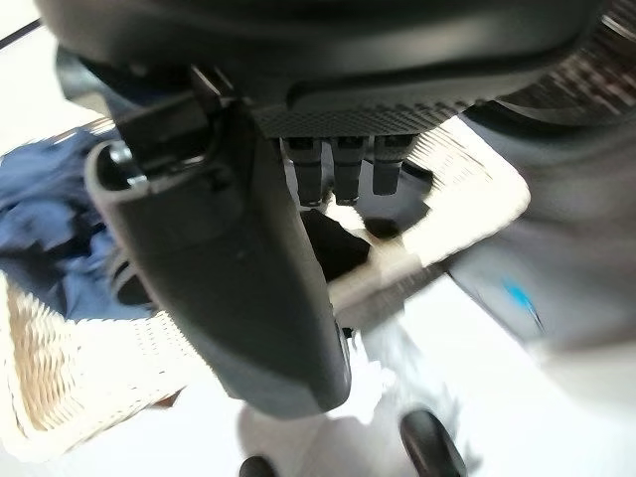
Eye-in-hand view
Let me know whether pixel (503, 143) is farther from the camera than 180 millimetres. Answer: Yes.
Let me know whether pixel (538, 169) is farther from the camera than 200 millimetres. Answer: Yes.
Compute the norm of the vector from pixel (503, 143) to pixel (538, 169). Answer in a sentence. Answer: The Euclidean distance from pixel (503, 143) to pixel (538, 169) measures 4.4 centimetres.
